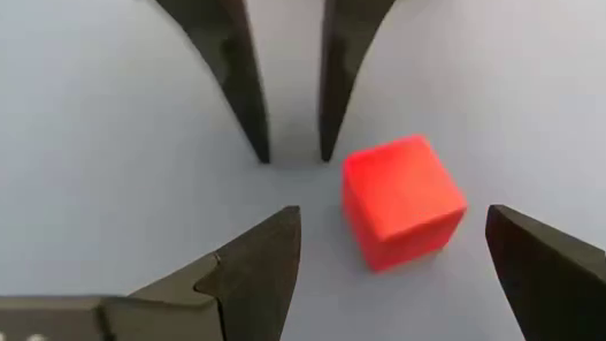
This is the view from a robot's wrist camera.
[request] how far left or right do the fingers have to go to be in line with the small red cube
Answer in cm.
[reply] right: 0.4 centimetres
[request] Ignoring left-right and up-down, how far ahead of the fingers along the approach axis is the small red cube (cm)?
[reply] about 1.0 centimetres
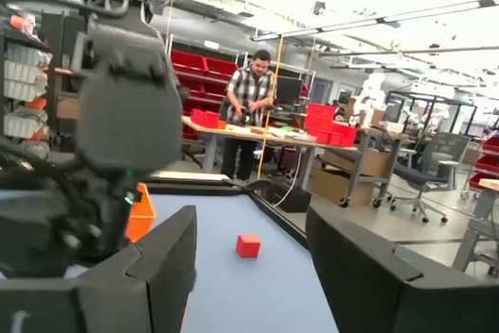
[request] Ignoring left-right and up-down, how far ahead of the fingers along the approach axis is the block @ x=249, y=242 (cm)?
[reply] about 32.5 centimetres
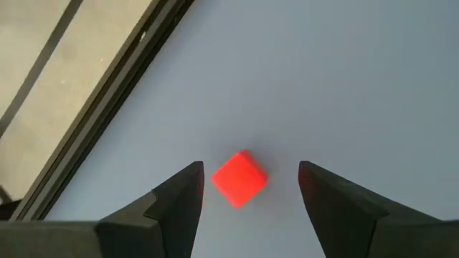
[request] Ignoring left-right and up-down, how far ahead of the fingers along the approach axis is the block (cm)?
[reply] about 5.4 centimetres
